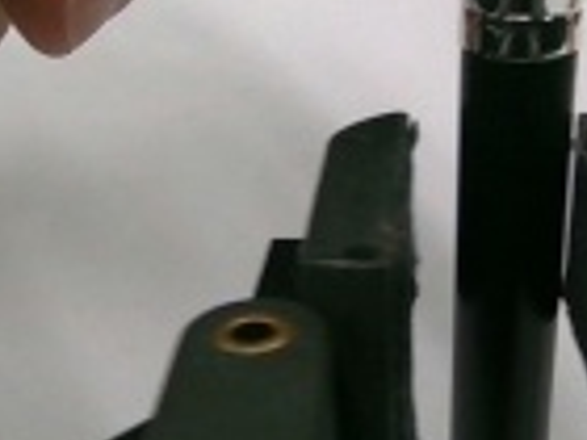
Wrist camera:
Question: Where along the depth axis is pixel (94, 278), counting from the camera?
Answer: 0.191 meters

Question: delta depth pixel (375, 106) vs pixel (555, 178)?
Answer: 0.158 meters

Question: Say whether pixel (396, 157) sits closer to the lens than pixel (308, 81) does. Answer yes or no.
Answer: yes

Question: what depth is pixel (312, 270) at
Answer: 0.072 meters

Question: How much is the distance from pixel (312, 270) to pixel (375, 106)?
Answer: 0.174 meters

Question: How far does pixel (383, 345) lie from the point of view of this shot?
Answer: 0.072 meters

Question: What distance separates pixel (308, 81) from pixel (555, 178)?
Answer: 0.172 meters

